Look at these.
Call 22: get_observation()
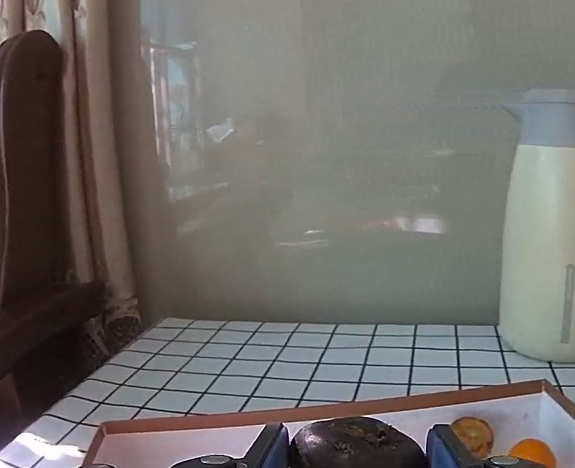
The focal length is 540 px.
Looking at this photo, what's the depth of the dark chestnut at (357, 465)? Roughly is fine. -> Approx. 12 centimeters.
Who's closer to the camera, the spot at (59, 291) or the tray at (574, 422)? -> The tray at (574, 422).
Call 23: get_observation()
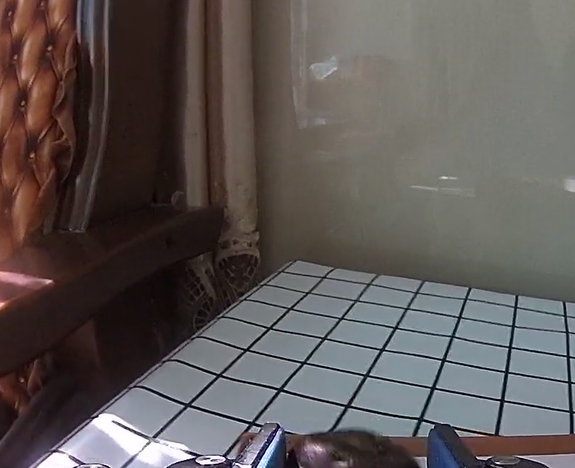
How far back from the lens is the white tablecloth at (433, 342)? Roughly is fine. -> Approx. 40 centimeters.
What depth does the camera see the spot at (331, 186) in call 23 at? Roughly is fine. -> Approx. 59 centimeters.
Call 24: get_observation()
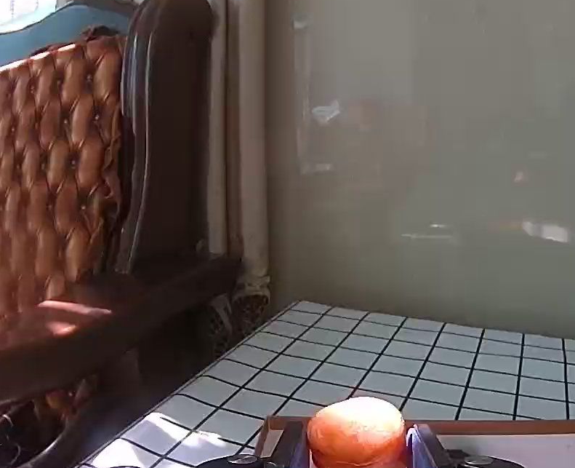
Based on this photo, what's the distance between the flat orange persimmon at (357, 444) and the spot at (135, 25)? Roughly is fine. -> Approx. 58 centimeters.
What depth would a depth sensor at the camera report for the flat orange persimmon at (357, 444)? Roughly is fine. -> Approx. 12 centimeters.
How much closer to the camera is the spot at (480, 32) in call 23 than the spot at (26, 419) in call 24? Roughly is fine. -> 9 centimeters.
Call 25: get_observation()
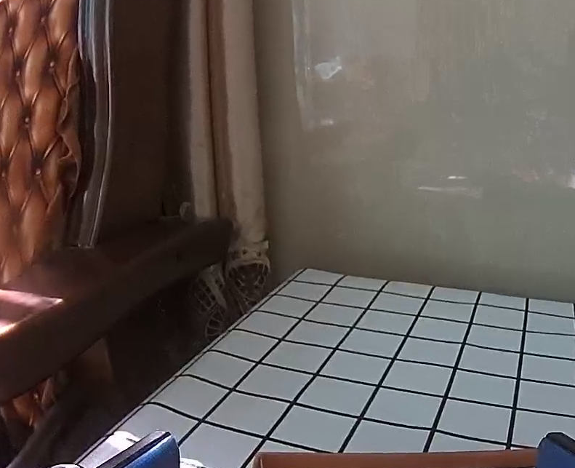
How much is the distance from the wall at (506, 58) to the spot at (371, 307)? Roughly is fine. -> Approx. 27 centimeters.
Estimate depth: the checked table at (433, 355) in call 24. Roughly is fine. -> Approx. 53 centimeters.
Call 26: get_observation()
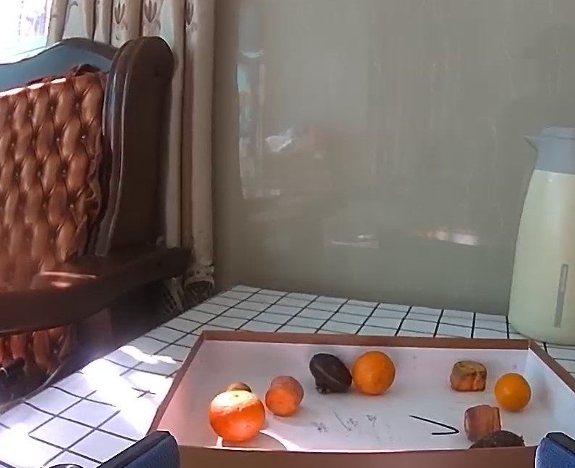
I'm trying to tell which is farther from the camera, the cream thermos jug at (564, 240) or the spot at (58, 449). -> The cream thermos jug at (564, 240).
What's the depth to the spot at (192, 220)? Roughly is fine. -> Approx. 88 centimeters.
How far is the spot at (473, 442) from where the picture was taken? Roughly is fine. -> Approx. 38 centimeters.
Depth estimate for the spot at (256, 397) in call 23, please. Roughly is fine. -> Approx. 34 centimeters.
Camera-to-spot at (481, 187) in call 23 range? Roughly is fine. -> Approx. 52 centimeters.
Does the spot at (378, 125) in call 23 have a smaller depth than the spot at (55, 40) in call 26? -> Yes.
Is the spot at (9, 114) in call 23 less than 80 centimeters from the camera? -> Yes.
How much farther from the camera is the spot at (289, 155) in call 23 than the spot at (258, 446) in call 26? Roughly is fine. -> 21 centimeters.
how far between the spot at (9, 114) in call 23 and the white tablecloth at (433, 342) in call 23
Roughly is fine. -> Approx. 45 centimeters.
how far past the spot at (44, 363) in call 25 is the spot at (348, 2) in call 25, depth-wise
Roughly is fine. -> Approx. 19 centimeters.
